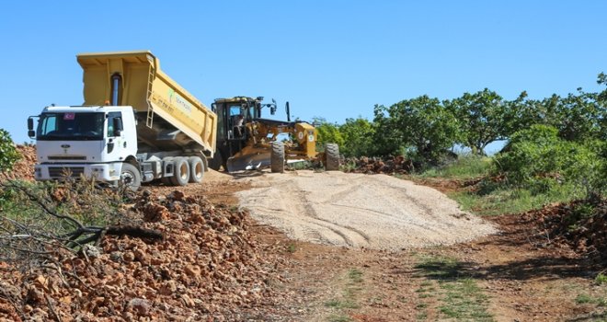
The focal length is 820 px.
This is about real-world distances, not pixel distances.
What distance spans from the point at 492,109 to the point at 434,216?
15.9 m

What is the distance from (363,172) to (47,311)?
23.0 meters

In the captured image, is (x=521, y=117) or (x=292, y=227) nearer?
(x=292, y=227)

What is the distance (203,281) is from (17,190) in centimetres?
487

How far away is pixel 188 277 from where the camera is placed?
984 cm

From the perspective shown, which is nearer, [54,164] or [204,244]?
[204,244]

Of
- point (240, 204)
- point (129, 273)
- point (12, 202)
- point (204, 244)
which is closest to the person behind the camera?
point (129, 273)

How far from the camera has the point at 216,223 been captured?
13.4 m

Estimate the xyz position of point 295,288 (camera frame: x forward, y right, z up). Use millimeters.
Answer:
(10812, -103, -1679)

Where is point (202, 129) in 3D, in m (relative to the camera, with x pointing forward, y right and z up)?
(26.36, -3.24, 1.02)

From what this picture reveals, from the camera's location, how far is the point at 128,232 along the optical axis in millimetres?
10750

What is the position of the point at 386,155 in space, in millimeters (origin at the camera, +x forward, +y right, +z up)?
(32406, 3288, 200)

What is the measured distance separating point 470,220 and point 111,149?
9.24 meters

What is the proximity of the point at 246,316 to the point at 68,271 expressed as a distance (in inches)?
78.6

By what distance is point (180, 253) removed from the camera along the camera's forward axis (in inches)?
418

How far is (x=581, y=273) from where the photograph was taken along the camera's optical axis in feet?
37.2

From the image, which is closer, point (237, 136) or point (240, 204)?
point (240, 204)

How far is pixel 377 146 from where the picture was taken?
3291 cm

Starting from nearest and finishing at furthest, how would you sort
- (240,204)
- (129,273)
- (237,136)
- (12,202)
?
(129,273), (12,202), (240,204), (237,136)

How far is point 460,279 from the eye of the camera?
1123 cm

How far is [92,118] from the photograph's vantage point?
67.4ft

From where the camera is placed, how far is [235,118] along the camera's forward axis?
1148 inches

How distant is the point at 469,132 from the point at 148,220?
72.0ft
